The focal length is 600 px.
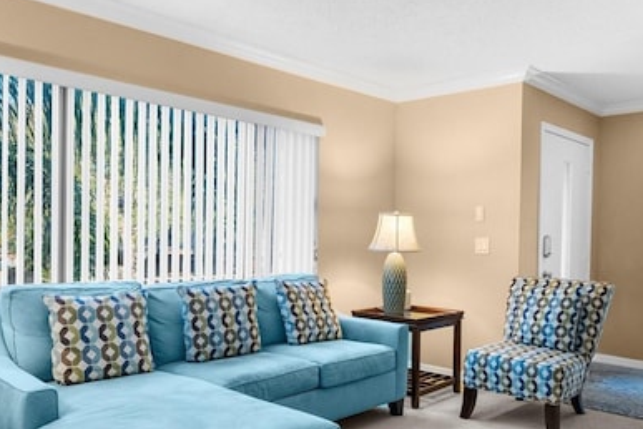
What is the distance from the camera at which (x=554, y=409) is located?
325 cm

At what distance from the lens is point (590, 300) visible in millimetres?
3600

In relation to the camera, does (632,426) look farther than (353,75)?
No

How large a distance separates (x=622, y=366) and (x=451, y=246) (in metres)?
2.02

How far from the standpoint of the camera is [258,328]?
3.60 metres

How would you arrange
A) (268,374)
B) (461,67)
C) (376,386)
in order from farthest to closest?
(461,67) → (376,386) → (268,374)

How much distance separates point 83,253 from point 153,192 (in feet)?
1.78

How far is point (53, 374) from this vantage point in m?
2.80

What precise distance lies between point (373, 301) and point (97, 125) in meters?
2.57

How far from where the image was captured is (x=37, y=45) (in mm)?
3330

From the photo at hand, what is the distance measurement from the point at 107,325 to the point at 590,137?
4.44 metres

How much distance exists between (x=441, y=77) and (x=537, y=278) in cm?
173

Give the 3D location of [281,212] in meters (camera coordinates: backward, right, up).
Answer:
(-4.47, -0.28, 0.01)

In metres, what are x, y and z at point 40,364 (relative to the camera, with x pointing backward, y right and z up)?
(-2.85, -1.25, -0.68)

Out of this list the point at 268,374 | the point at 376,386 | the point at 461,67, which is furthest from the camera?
the point at 461,67

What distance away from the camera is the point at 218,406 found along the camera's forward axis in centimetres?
235

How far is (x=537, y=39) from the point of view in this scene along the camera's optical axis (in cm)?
373

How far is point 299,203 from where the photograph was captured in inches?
180

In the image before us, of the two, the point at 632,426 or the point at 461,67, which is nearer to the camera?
the point at 632,426

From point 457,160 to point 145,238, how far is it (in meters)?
2.49

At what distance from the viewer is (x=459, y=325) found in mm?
4300

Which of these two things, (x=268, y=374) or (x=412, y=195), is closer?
(x=268, y=374)

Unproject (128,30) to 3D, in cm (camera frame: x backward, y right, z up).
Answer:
(-366, -108, 104)
